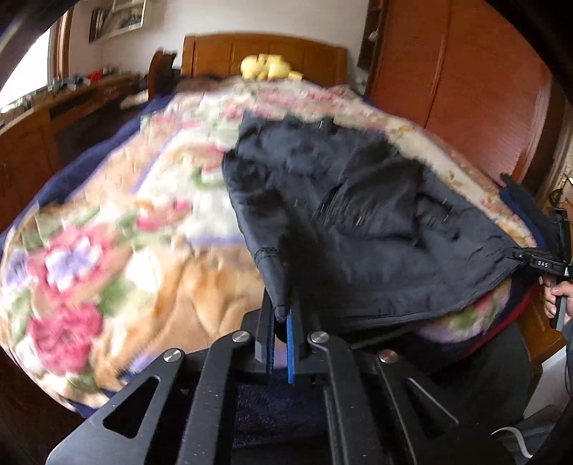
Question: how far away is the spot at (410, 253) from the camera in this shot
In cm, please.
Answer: 23.7 centimeters

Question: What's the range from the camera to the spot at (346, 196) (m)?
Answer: 0.307 meters

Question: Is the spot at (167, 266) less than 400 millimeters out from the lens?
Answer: yes

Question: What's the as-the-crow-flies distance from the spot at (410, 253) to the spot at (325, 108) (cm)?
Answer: 96.0 centimeters

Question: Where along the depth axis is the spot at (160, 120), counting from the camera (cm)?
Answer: 63.9 centimeters

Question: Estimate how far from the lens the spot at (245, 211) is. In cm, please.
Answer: 25.7 centimeters

